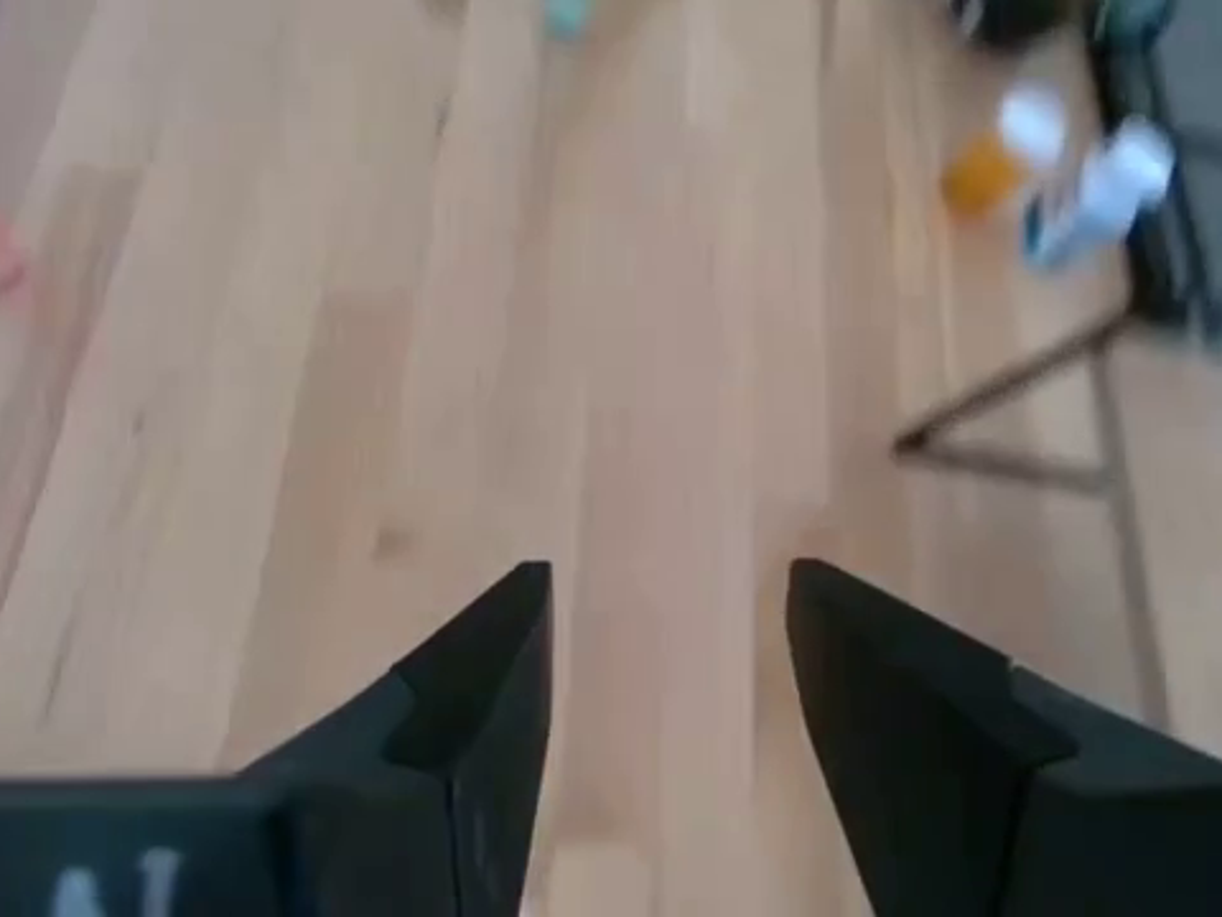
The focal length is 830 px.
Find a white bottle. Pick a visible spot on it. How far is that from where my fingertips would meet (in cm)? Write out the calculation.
Where the fingertips would meet: at (678, 594), depth ≈ 10.9 cm
White bottle: at (1123, 182), depth ≈ 48.9 cm
Forward = object depth - fingertip depth = 48.9 - 10.9 = 38.0 cm
Right of the fingertips ≈ 30.5 cm
Down from the fingertips ≈ -18.2 cm
Distance = √(forward² + right² + down²) = √(38.0² + 30.5² + (-18.2)²) = 52.0 cm
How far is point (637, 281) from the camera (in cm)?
46.4
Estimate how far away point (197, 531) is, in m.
0.359
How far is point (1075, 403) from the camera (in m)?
0.524
